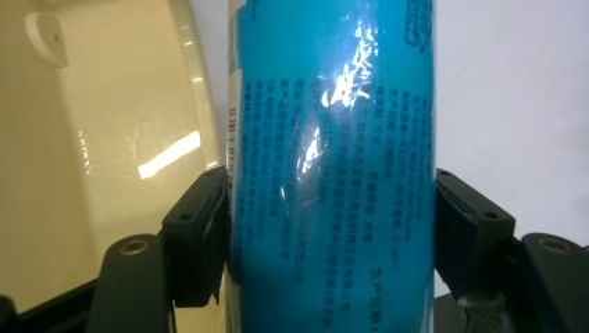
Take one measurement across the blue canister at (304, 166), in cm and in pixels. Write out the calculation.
Actual span ≈ 5.4 cm
Endpoints: (227, 166), (435, 166)
Span in the image = 435 - 227 = 208 px
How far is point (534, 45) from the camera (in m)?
0.378
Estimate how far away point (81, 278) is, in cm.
27.3
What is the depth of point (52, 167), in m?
0.266
